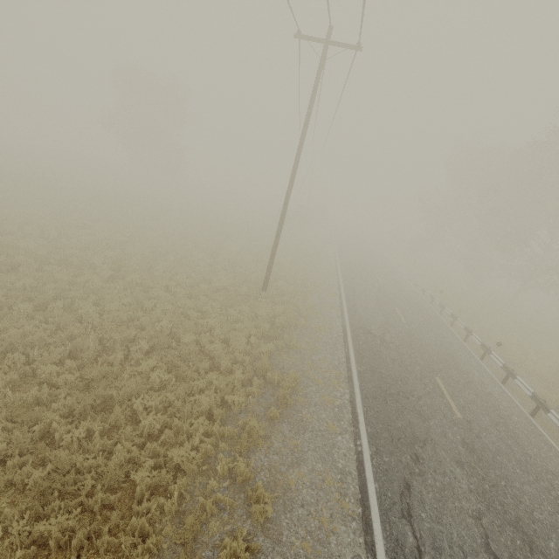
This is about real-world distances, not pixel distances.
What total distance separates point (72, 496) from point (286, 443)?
14.8 feet

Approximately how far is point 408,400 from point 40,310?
43.1 ft

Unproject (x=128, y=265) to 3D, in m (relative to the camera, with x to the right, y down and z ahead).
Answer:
(-7.47, -0.71, 13.86)

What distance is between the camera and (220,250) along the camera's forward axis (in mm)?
20000

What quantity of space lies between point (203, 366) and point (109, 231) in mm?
14117

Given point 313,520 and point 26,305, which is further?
point 26,305

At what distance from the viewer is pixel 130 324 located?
10023 millimetres

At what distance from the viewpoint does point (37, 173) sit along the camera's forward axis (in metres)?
26.2

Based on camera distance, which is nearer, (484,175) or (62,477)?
(62,477)

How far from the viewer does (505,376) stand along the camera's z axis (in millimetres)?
14258

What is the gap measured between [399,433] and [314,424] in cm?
259

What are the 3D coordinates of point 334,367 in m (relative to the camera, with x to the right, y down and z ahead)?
(2.17, 3.44, 10.95)

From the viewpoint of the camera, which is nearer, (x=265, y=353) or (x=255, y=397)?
(x=255, y=397)

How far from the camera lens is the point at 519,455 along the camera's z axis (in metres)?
8.73

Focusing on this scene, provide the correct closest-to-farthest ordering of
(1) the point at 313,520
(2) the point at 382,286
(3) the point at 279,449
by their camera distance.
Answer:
1. (1) the point at 313,520
2. (3) the point at 279,449
3. (2) the point at 382,286

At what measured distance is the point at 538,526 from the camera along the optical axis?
665 centimetres

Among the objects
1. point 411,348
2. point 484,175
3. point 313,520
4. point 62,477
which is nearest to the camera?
point 62,477

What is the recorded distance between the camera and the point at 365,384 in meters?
10.1

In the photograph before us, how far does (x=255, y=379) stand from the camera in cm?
885

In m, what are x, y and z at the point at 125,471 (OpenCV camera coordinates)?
(-3.05, 3.79, 5.52)
